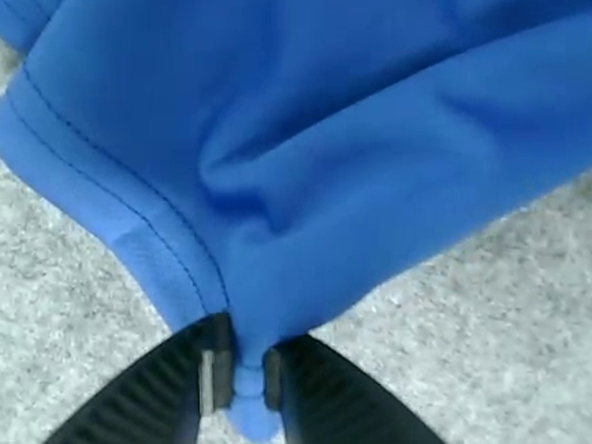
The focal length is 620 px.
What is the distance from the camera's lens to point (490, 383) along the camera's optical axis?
17.7 cm

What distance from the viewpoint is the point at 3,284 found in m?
0.165

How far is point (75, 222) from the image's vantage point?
5.94 inches

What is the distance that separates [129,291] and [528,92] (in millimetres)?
111

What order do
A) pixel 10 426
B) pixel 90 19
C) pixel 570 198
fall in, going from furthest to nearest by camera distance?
pixel 10 426
pixel 570 198
pixel 90 19

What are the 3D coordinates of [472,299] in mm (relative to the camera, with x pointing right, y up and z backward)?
(48, -21, -168)

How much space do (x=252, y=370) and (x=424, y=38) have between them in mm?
83

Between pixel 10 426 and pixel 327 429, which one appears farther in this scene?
pixel 10 426

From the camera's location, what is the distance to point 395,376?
0.177 m

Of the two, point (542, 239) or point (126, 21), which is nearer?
point (126, 21)

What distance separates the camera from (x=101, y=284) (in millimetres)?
165

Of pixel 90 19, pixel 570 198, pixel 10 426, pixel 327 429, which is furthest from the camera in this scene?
pixel 10 426

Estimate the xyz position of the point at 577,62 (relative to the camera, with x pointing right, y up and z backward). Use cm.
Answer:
(6.0, 3.4, -13.5)

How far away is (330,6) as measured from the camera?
0.446 feet

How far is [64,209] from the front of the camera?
0.145 meters

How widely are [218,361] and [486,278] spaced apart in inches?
3.23

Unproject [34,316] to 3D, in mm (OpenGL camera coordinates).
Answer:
(-72, -26, -169)

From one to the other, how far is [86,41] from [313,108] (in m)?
0.052

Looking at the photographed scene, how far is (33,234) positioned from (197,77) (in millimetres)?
62

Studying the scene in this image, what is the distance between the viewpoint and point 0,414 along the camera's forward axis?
181 mm

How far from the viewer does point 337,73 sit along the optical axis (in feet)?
0.465

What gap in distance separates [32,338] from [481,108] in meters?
0.133

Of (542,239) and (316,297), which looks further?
(542,239)
